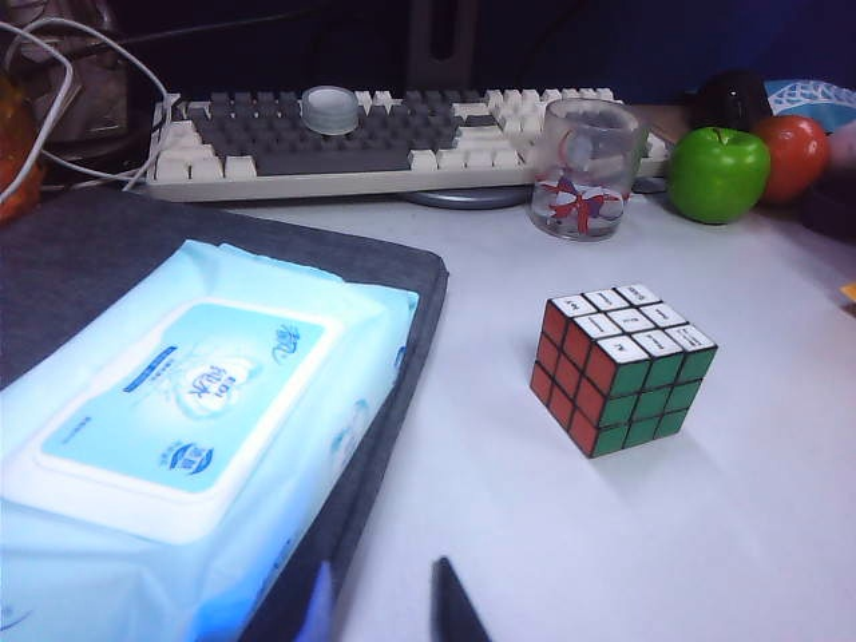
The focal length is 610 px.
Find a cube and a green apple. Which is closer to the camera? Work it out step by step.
Cube: at (622, 364), depth ≈ 26.4 cm
Green apple: at (720, 166), depth ≈ 49.8 cm
Comparison: 26.4 < 49.8
Answer: cube
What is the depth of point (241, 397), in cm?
21.4
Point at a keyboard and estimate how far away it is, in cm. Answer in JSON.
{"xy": [242, 146], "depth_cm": 48.5}
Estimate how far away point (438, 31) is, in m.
0.57
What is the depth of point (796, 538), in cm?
26.7
